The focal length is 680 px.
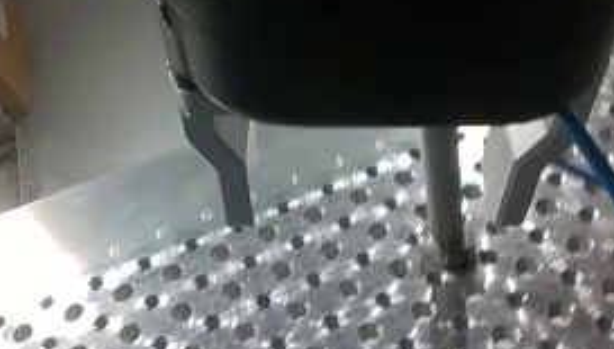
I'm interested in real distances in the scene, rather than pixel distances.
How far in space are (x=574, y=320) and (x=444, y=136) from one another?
2.96 inches

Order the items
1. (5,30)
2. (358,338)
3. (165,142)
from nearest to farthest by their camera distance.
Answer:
1. (358,338)
2. (165,142)
3. (5,30)

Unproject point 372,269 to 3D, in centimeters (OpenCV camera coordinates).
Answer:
(2.4, 3.5, 25.0)

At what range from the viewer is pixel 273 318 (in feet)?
0.805

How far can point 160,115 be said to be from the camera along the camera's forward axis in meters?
1.448

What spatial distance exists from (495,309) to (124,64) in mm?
1495

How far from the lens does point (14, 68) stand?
1524mm

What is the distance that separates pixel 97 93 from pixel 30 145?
0.186 m

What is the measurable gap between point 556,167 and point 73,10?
5.834ft

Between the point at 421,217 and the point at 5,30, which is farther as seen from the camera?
the point at 5,30

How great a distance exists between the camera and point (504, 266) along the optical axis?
9.41 inches

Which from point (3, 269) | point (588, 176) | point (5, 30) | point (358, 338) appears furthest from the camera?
point (5, 30)

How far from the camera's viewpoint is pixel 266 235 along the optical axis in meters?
0.273

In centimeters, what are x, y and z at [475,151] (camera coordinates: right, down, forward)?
(6.9, -0.9, 27.8)

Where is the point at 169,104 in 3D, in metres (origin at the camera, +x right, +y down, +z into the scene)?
(-0.293, -0.149, 1.470)

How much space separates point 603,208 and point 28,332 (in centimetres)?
22.2

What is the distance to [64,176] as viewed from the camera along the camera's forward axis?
1.380 meters

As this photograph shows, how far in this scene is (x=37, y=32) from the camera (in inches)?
70.39

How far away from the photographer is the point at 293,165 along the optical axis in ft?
0.974

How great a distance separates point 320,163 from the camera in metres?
0.294

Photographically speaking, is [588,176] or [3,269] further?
[3,269]

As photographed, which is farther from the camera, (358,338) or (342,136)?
(342,136)
